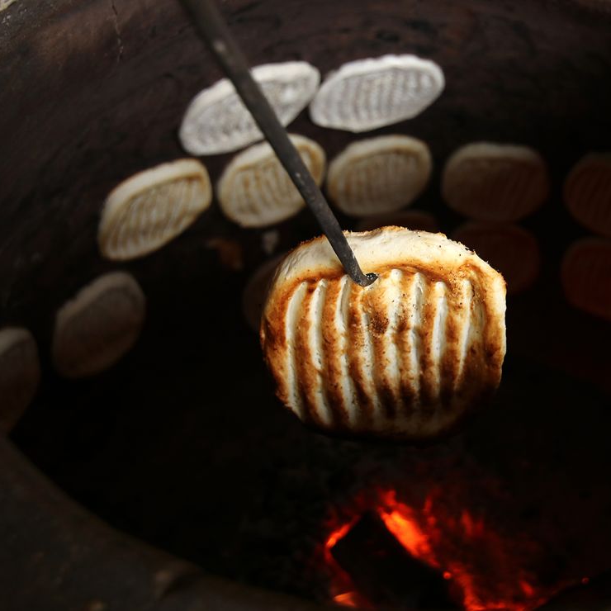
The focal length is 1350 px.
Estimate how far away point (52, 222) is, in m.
0.924
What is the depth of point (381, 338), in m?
0.742
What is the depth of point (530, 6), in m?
0.950
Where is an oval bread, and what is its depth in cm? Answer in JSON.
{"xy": [386, 333], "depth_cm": 74.1}
